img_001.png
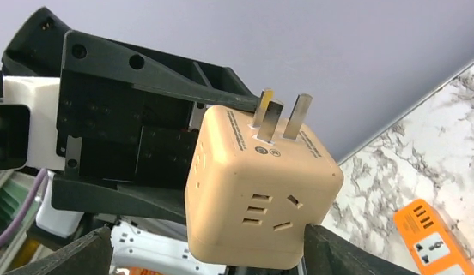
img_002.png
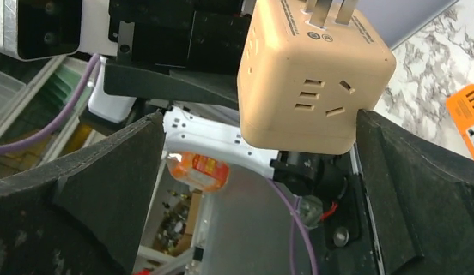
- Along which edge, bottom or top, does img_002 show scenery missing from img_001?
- Bottom
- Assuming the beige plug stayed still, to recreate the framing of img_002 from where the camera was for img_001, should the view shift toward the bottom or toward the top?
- Toward the bottom
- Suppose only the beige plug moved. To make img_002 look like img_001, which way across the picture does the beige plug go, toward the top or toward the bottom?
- Toward the bottom
